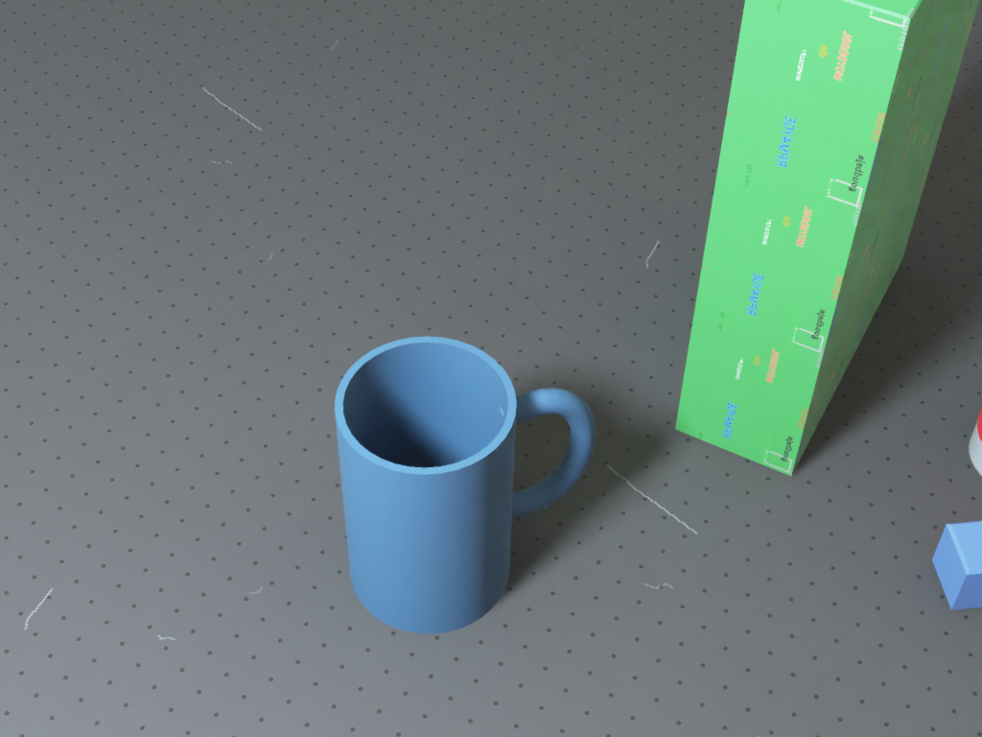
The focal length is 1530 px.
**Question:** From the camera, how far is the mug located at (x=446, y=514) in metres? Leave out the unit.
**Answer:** 0.547

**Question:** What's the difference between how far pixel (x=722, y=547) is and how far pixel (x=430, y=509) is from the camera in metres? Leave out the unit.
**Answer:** 0.091

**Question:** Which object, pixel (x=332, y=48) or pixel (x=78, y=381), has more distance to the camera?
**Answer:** pixel (x=332, y=48)

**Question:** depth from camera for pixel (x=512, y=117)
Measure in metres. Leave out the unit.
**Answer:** 0.821

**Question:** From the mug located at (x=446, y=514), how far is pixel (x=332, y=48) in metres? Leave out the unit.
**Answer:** 0.396

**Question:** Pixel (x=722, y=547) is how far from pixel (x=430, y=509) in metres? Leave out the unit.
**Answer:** 0.151

